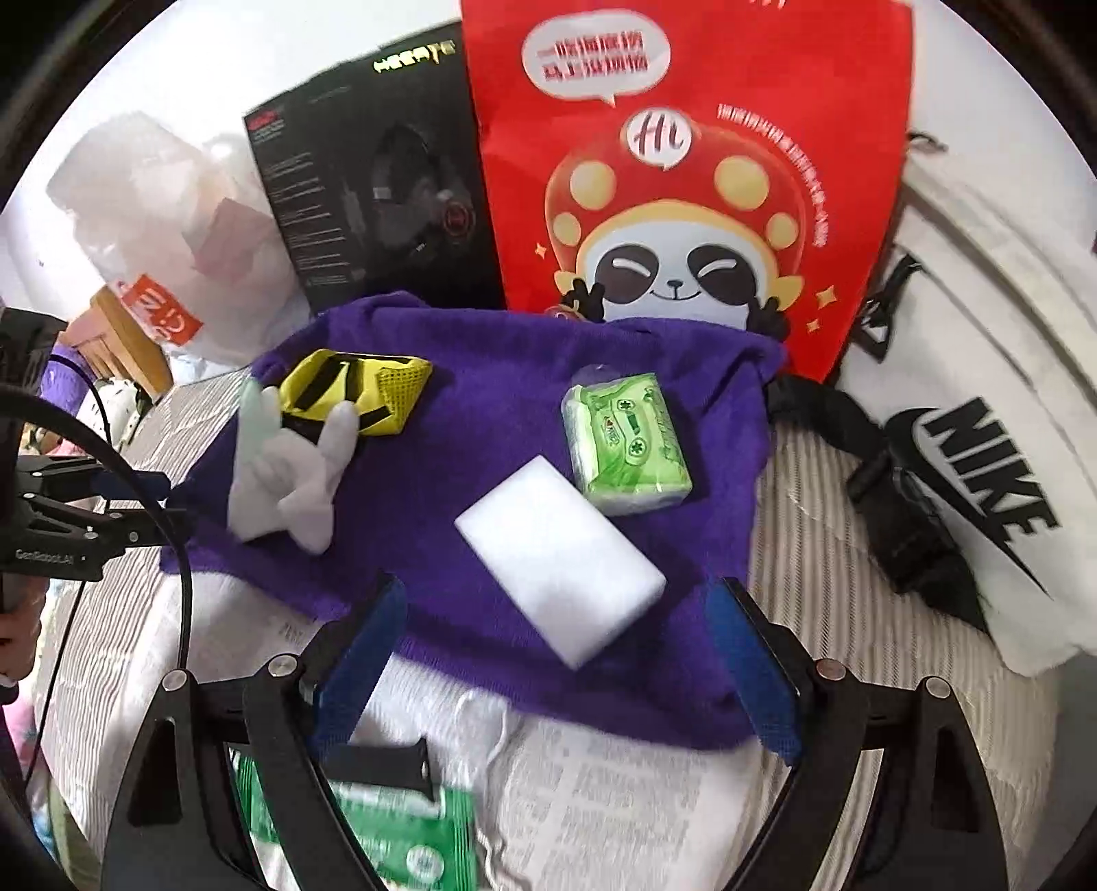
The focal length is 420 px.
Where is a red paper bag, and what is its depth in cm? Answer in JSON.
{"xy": [703, 159], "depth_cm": 15.9}
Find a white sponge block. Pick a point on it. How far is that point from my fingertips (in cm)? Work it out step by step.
Where the fingertips would meet: pixel (559, 582), depth ≈ 12.9 cm
White sponge block: pixel (561, 561), depth ≈ 16.2 cm
Forward = object depth - fingertip depth = 16.2 - 12.9 = 3.3 cm
Right of the fingertips ≈ 0.1 cm
Down from the fingertips ≈ 0.1 cm
Total distance = sqrt(forward^2 + right^2 + down^2) = sqrt(3.3^2 + 0.1^2 + 0.1^2) = 3.3 cm
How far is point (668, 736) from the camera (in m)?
0.120
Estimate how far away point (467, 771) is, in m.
0.138
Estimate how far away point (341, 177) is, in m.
0.219
